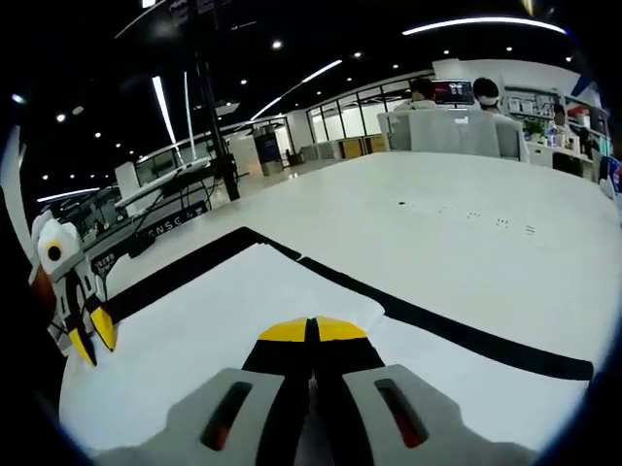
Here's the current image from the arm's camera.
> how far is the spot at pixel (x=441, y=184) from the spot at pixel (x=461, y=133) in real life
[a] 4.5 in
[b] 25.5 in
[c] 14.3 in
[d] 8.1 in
[b] 25.5 in
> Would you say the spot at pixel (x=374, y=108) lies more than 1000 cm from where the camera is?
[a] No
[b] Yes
[a] No
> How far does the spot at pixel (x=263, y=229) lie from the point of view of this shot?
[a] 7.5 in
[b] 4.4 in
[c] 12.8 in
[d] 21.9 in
[c] 12.8 in
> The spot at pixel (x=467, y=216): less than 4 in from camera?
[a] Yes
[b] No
[b] No
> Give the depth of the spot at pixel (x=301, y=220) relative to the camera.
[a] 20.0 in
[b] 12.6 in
[b] 12.6 in
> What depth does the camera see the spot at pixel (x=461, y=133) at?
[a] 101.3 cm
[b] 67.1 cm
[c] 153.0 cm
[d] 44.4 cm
[b] 67.1 cm
